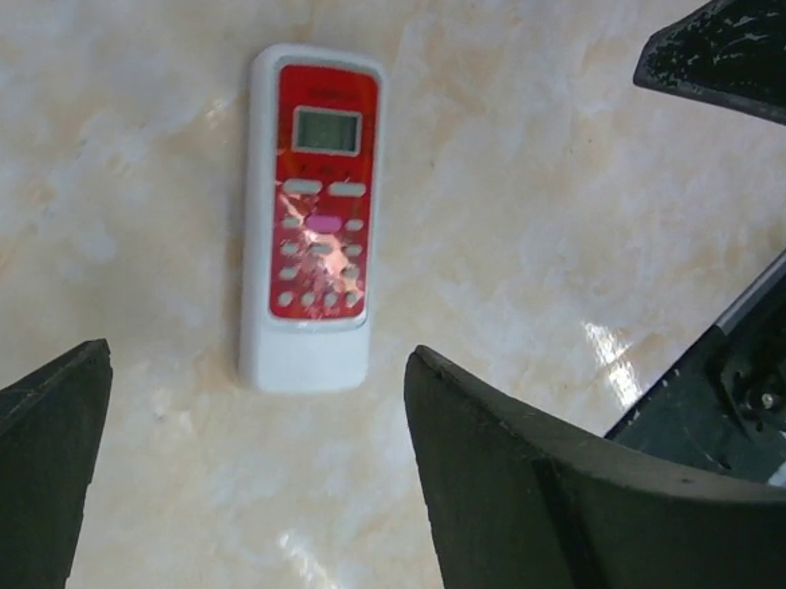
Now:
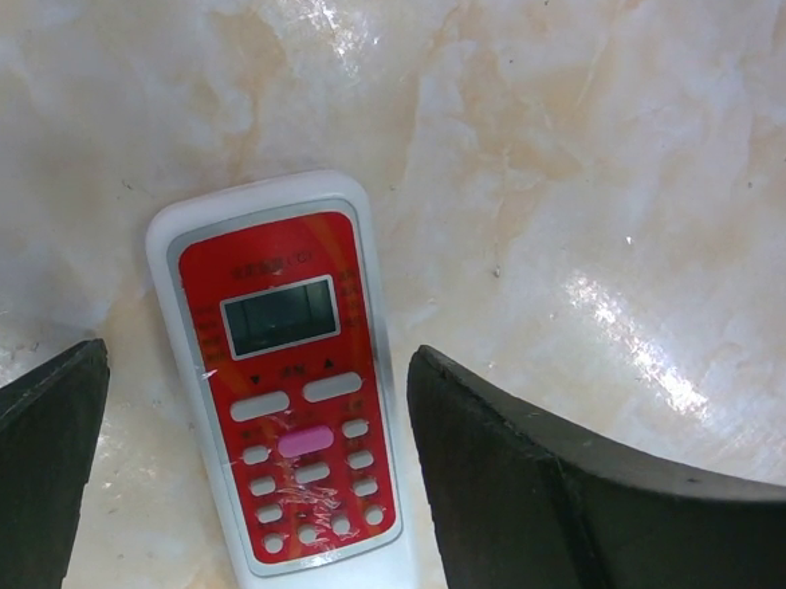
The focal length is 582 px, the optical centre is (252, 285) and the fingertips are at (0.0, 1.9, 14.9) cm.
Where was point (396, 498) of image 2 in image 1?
[367, 291]
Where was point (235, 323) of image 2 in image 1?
[300, 125]
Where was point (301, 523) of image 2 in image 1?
[305, 289]
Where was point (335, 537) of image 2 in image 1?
[323, 308]
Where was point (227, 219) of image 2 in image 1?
[313, 58]
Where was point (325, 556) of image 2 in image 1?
[313, 323]
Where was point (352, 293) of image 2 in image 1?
[369, 131]
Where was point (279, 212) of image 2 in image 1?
[343, 65]
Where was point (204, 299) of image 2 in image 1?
[288, 102]
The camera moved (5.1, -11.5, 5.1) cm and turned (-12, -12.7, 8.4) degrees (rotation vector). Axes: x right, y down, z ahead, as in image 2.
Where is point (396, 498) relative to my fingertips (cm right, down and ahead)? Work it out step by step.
Same point in image 1: (367, 291)
Lens distortion: small
Corrected for the turn = (367, 291) rotated by (12, 12.7, -8.4) degrees = (504, 134)
Parallax in y = 134 - 498 = -364 px
Pixels from centre = 134 - 285 = -151 px
Depth = (focal length * move down - pixels from centre * move ahead) / parallax = (582 * (-11.5) - (-151) * 5.1) / (-364) = (-6693 - (-770.1)) / (-364) = -5922.9 / (-364) = 16.3 cm
Right of the camera = (x - centre x) * depth / focal length = (396 - 252) * 16.3 / 582 = 4.0 cm
Down from the camera = (y - centre y) * depth / focal length = (498 - 285) * 16.3 / 582 = 6.0 cm
From the fingertips = (right, down, depth) - fingertips = (4.0, 6.0, 16.3) - (0.0, 1.9, 14.9) = (4.0, 4.1, 1.4) cm
Between the fingers? no
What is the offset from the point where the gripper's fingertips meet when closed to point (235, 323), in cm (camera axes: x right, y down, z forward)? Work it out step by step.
Same point in image 1: (300, 125)
Lens distortion: small
Corrected for the turn = (300, 125) rotated by (12, 12.7, -8.4) degrees = (408, -43)
Parallax in y = -43 - 323 = -366 px
Pixels from centre = -43 - 285 = -328 px
Depth = (focal length * move down - pixels from centre * move ahead) / parallax = (582 * (-11.5) - (-328) * 5.1) / (-366) = (-6693 - (-1672.8)) / (-366) = -5020.2 / (-366) = 13.7 cm
Right of the camera = (x - centre x) * depth / focal length = (235 - 252) * 13.7 / 582 = -0.4 cm
Down from the camera = (y - centre y) * depth / focal length = (323 - 285) * 13.7 / 582 = 0.9 cm
From the fingertips = (right, down, depth) - fingertips = (-0.4, 0.9, 13.7) - (0.0, 1.9, 14.9) = (-0.4, -1.0, -1.2) cm
Between the fingers? maybe
